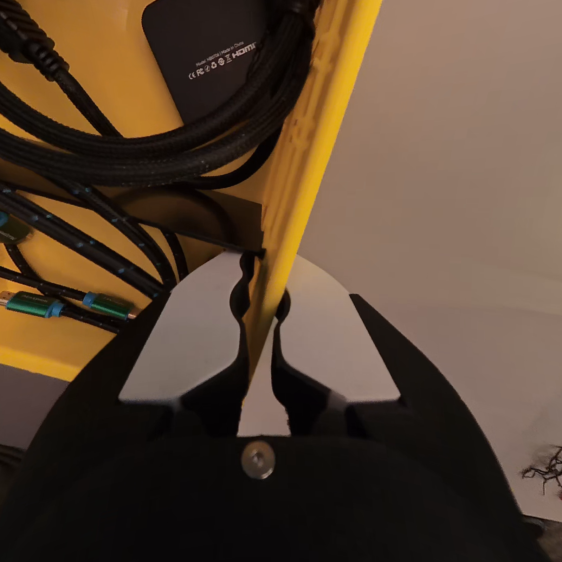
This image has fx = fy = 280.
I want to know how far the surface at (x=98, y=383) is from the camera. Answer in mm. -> 66 millimetres.
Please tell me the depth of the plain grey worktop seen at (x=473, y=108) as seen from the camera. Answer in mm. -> 153 millimetres.
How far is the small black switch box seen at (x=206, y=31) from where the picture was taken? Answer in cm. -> 12.0 centimetres.
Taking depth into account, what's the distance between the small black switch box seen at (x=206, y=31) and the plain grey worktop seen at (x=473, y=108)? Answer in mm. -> 142 millimetres.
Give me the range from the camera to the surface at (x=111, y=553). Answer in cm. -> 4.1 centimetres.
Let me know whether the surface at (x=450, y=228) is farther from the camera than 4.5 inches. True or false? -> True.
